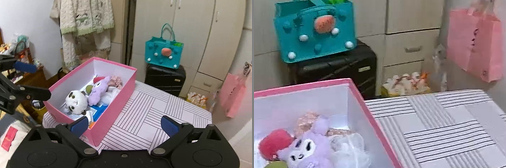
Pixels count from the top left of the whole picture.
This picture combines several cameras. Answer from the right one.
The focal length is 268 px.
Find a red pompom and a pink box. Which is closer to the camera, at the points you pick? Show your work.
Red pompom: at (273, 143), depth ≈ 42.7 cm
Pink box: at (390, 149), depth ≈ 32.9 cm
Depths: 32.9 < 42.7
Answer: pink box
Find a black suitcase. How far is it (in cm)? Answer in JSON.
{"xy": [335, 67], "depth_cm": 102.0}
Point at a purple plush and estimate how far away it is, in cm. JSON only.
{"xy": [311, 160], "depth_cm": 35.9}
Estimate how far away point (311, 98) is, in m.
0.454
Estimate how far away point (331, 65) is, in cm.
101.1
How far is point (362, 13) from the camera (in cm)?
116.9
